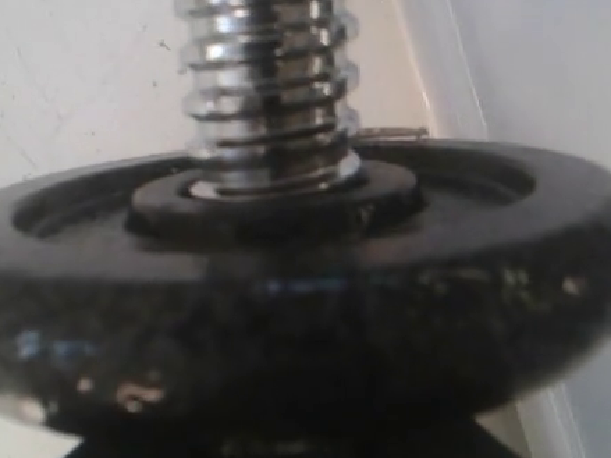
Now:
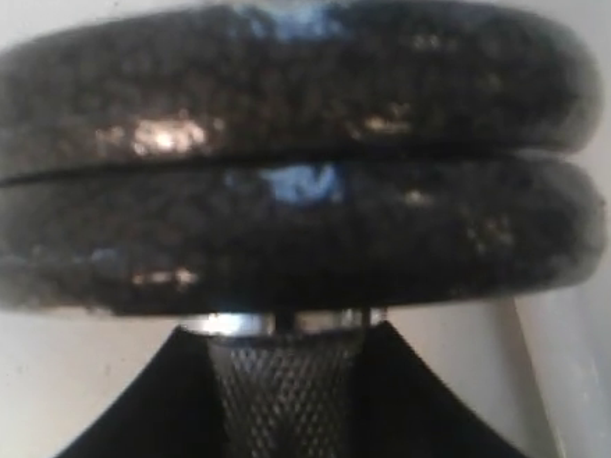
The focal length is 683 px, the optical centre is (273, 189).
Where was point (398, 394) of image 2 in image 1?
on the gripper
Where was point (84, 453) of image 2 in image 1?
on the gripper
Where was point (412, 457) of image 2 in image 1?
on the gripper
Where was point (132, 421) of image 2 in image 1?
on the gripper
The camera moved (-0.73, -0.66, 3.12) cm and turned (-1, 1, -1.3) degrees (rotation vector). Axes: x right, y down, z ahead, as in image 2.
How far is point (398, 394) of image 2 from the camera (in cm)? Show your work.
Match in image 1: it moves with the camera, so can't triangulate
Depth by eye ~ 9.0 cm
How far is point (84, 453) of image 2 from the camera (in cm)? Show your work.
Match in image 1: it moves with the camera, so can't triangulate
Depth by eye ~ 7.7 cm
